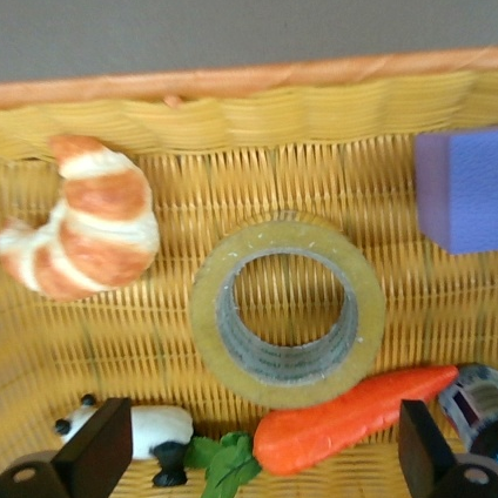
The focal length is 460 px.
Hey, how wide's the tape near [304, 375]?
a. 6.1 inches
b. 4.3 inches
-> b
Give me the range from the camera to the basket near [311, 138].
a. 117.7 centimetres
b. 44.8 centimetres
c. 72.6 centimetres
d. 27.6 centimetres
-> d
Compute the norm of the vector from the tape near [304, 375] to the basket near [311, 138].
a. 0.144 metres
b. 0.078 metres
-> a
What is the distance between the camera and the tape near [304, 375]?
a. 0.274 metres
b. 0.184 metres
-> a
